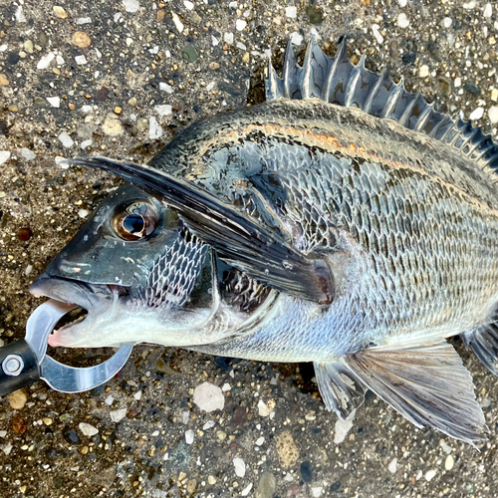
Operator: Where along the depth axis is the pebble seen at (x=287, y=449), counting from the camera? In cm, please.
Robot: 36.1 cm
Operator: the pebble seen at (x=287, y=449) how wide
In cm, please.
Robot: 1.1 cm
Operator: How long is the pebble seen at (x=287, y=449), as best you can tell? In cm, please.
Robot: 1.9 cm
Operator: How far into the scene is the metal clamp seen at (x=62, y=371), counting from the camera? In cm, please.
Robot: 27.5 cm
